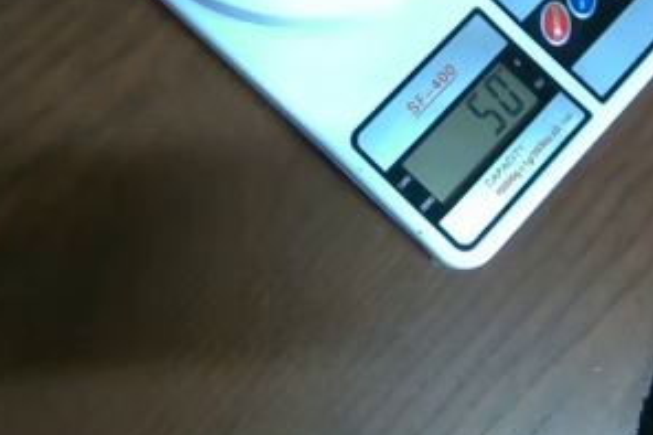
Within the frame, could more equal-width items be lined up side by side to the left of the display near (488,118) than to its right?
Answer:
yes
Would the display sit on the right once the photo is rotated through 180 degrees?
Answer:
no
